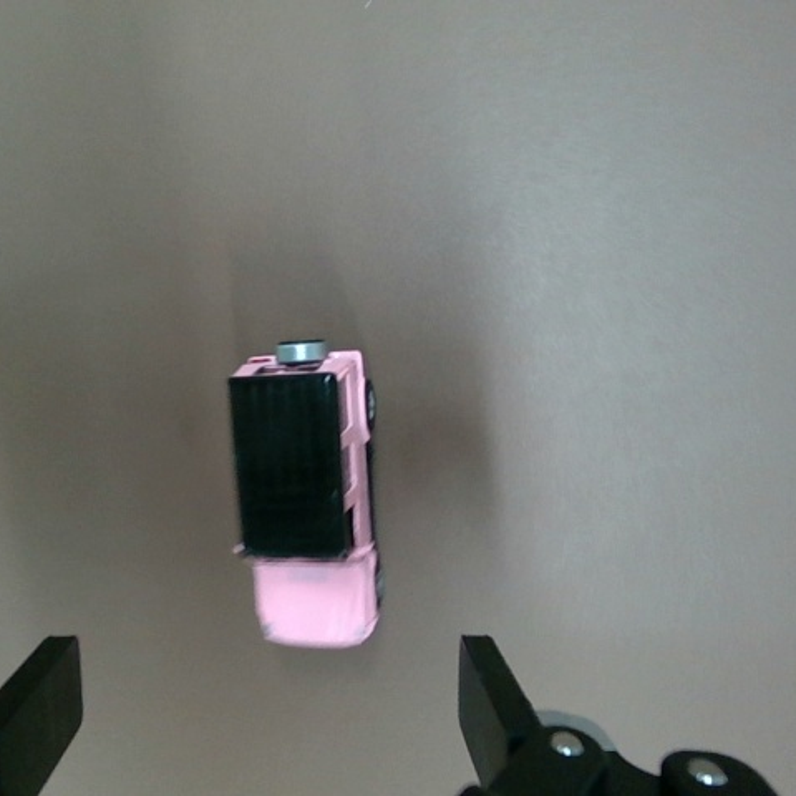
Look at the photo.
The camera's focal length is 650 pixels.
Q: Longest visible extent of the pink jeep toy at column 300, row 402?
A: about 113 millimeters
Q: Let me know the depth of the pink jeep toy at column 300, row 402.
A: about 211 millimeters
